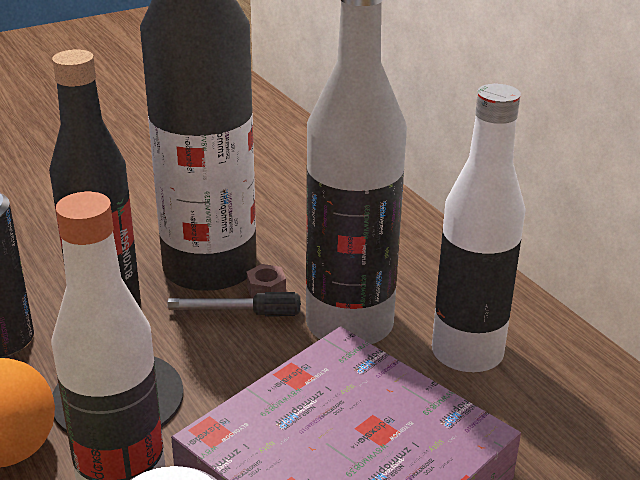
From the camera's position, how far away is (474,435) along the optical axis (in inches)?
25.66

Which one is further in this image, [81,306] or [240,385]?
[240,385]

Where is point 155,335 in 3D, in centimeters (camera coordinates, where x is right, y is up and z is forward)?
(-13.9, -8.0, 81.1)

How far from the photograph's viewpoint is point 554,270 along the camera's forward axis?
1.11 metres

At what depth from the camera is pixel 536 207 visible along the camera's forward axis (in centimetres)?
110.5

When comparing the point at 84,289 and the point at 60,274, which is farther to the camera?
the point at 60,274

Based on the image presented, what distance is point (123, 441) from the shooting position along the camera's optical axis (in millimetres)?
602

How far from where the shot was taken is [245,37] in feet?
2.52

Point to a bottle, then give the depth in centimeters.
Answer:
[481,241], 70.9 centimeters

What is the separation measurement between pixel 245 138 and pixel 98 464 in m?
0.31

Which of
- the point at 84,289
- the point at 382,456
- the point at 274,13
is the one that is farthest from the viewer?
the point at 274,13

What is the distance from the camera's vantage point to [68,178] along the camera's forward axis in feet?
2.45

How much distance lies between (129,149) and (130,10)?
464 mm

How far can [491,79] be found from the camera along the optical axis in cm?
111.3

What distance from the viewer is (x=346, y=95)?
695 mm

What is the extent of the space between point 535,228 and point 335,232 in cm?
44.3

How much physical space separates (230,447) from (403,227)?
38.1 centimetres

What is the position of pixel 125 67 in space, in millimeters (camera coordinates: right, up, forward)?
(-261, 231, 1291)

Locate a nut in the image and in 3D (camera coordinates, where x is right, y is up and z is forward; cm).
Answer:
[265, 279], at (-4.9, -3.6, 87.3)
